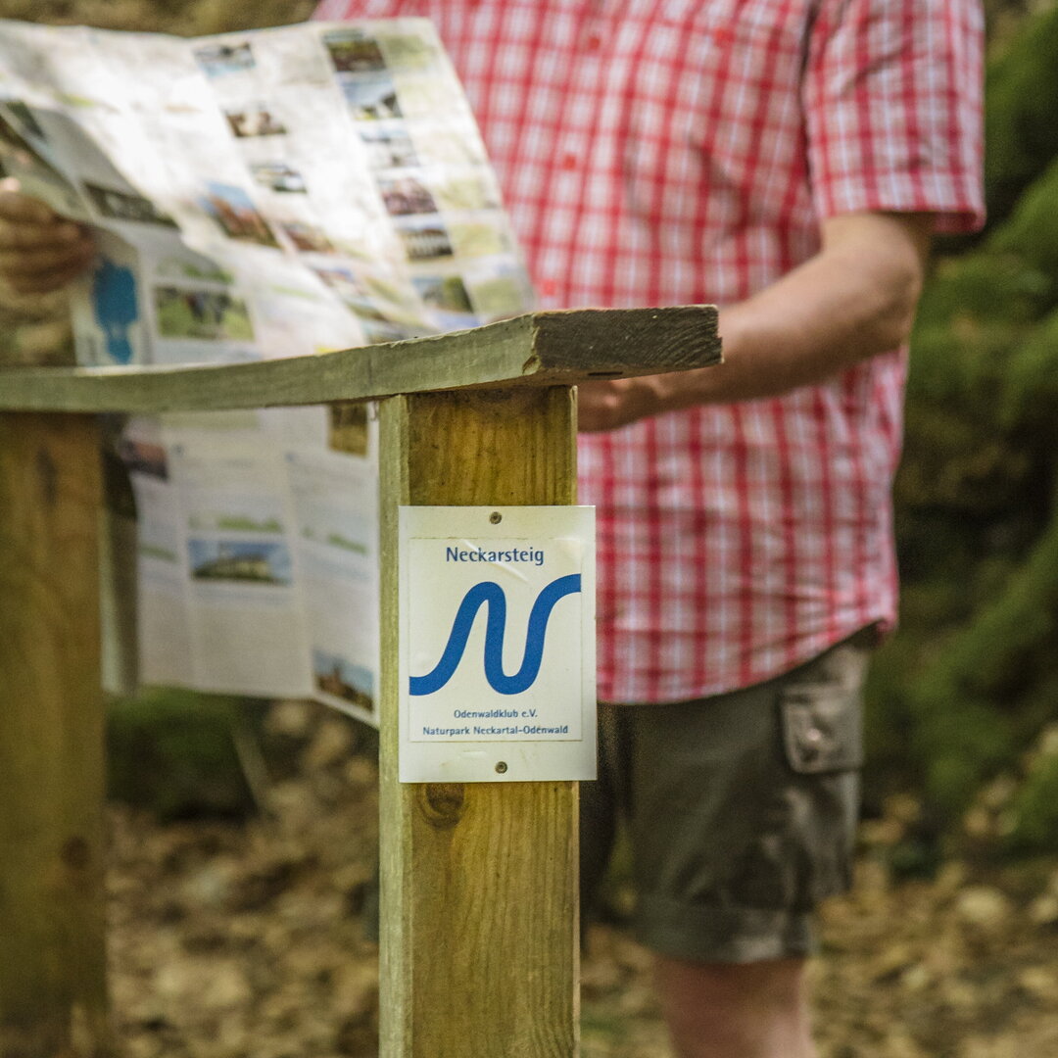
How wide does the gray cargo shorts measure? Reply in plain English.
roughly 0.38 metres
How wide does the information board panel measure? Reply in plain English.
roughly 0.14 metres
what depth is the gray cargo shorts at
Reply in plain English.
Around 2.09 metres.
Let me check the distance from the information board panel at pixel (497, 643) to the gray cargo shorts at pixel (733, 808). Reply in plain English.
0.64 metres or so.
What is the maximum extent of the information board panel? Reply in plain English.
I'd say 0.20 metres.
